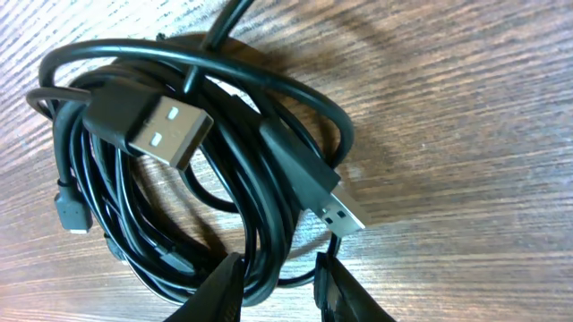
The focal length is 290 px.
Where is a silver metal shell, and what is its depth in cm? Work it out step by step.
Position in the image: (166, 134)
Endpoints: (155, 159), (189, 106)
Apparent span = √((189 - 155)² + (159 - 106)²) = 63 px
Physical span ≈ 1.4 cm
Depth = focal length · physical span / apparent span = 290 · 1.4 / 63 = 6.4 cm
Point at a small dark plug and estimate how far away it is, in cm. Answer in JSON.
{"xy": [72, 215], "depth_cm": 13.0}
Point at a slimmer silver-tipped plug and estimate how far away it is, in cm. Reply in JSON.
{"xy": [338, 213], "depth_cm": 7.8}
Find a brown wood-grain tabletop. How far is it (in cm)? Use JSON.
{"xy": [466, 134], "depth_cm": 7.6}
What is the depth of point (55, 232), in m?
0.18
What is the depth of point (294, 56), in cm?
8.1
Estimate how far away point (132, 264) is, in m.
0.13
